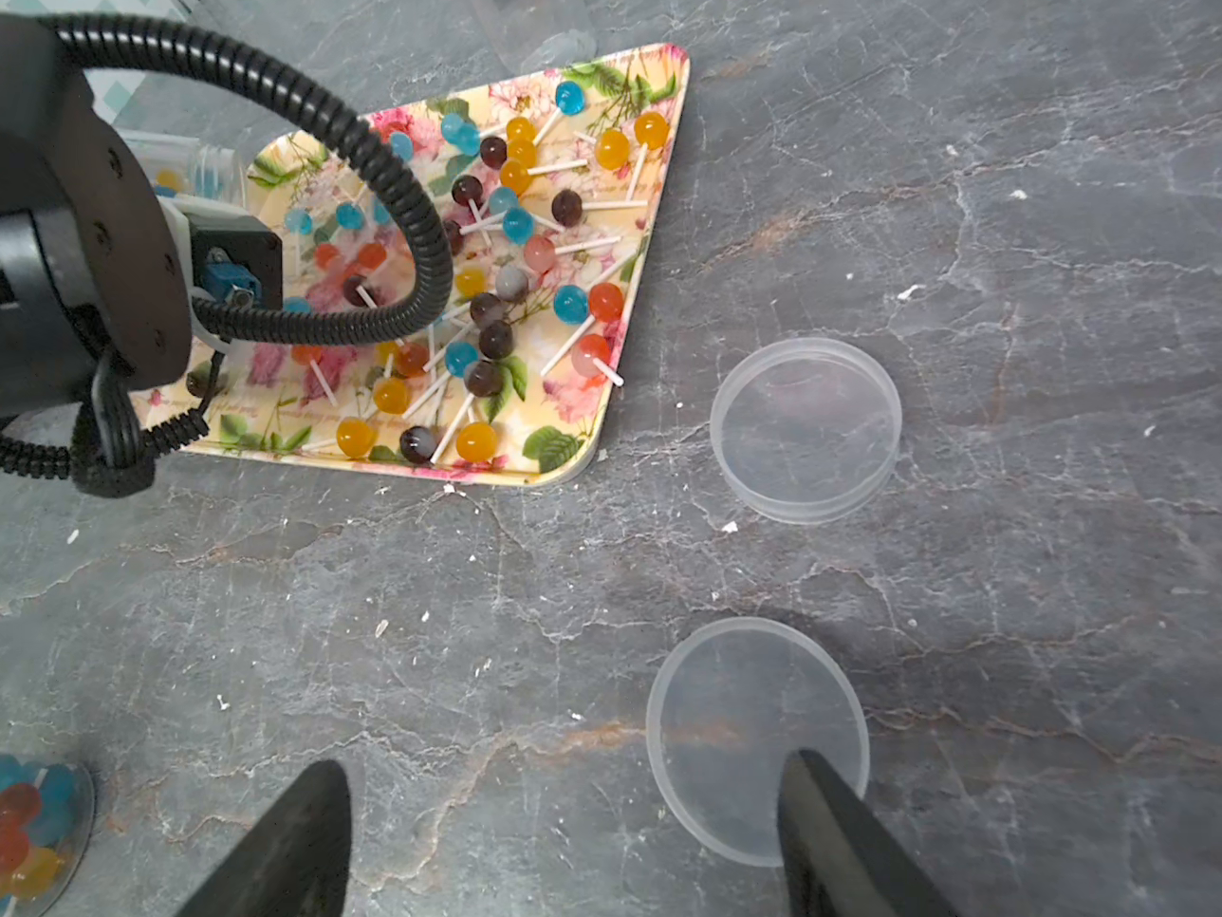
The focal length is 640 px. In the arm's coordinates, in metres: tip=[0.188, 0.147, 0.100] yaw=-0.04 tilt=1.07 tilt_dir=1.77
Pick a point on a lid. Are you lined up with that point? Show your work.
Lid: at (735, 733)
Going straight down, the gripper lands at: (698, 839)
Offset right in the picture: about 0.012 m
Offset up in the picture: about 0.024 m
Picture right, in the arm's axes = (cos(yaw), sin(yaw)) = (cos(-0.04), sin(-0.04)) = (0.999, -0.040)
Picture up, in the arm's axes = (-sin(yaw), cos(yaw)) = (0.040, 0.999)
Move = offset right * picture right + offset up * picture up = 0.012 * (0.999, -0.040) + 0.024 * (0.040, 0.999) = (0.013, 0.023) m
Target = tip + move = (0.188, 0.147) + (0.013, 0.023) = (0.201, 0.170) m
Distance to move = sqrt(0.013^2 + 0.023^2) = 0.026 m
Lined up (within 0.02 m)? 0.026 >= 0.02, so no
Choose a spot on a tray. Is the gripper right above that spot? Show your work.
Tray: at (275, 432)
Going straight down, the gripper lands at: (698, 839)
Offset right in the picture: about -0.188 m
Offset up in the picture: about 0.161 m
Picture right, in the arm's axes = (cos(yaw), sin(yaw)) = (cos(-0.04), sin(-0.04)) = (0.999, -0.040)
Picture up, in the arm's axes = (-sin(yaw), cos(yaw)) = (0.040, 0.999)
Move = offset right * picture right + offset up * picture up = -0.188 * (0.999, -0.040) + 0.161 * (0.040, 0.999) = (-0.181, 0.168) m
Target = tip + move = (0.188, 0.147) + (-0.181, 0.168) = (0.007, 0.315) m
Distance to move = sqrt((-0.181)^2 + 0.168^2) = 0.247 m
Lined up (within 0.02 m)? 0.247 >= 0.02, so no
